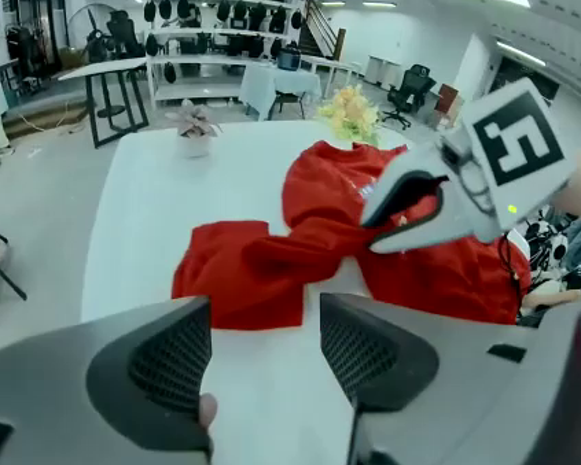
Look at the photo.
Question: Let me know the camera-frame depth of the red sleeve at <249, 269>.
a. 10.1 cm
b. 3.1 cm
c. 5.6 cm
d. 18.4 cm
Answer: d

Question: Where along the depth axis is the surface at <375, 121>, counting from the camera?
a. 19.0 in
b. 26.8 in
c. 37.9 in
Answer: a

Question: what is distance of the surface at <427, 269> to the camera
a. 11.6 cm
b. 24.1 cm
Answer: b

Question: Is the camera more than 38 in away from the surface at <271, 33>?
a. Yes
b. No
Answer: a

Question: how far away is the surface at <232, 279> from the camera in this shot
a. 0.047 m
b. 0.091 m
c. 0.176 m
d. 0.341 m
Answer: c

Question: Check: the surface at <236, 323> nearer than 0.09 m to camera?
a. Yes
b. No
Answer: b

